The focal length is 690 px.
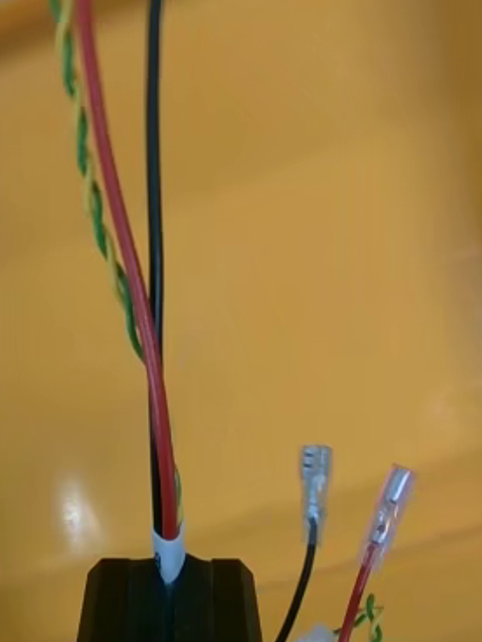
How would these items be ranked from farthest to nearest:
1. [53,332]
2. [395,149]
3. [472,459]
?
[472,459] > [53,332] > [395,149]

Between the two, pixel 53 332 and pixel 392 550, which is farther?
pixel 392 550

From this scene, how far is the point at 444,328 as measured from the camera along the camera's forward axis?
0.929 ft

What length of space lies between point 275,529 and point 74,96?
0.206m

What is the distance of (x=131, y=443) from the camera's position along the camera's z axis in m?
0.295

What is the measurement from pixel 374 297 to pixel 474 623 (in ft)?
0.456

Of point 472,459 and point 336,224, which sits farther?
point 472,459

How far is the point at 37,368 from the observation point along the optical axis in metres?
0.276

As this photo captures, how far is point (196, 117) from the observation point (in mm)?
238

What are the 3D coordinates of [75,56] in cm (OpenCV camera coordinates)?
(-5.7, -9.1, 22.6)

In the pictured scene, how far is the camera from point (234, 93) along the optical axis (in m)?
0.235

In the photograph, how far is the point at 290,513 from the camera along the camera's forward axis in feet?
1.040

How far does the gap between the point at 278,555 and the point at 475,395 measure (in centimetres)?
11.3

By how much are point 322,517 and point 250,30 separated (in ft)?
0.677

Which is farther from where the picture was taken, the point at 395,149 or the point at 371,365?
the point at 371,365

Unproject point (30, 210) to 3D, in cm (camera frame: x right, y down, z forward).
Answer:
(-7.8, -4.1, 24.7)

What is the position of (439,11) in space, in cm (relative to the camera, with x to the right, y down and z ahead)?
(6.7, -10.5, 23.0)

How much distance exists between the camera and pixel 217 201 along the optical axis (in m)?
0.252

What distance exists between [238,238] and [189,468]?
10.6cm

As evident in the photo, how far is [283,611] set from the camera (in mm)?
330

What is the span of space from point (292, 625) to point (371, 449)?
0.293 ft

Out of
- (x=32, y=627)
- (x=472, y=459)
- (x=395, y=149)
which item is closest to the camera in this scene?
(x=395, y=149)

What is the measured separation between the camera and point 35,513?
12.11 inches
